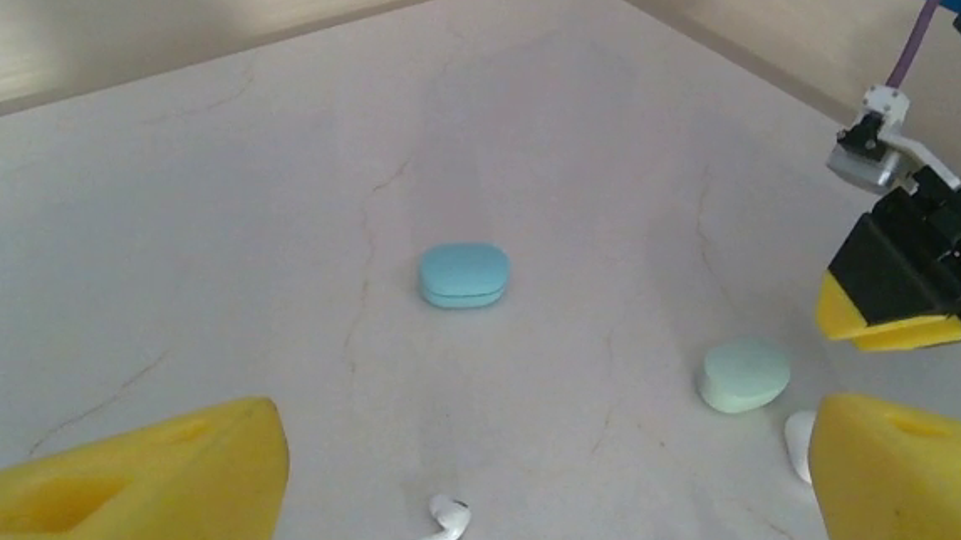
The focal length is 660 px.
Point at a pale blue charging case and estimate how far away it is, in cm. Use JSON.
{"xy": [460, 274], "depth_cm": 43.0}
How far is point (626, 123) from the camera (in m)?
0.632
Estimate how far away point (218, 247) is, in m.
0.443
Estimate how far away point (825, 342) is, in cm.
46.6
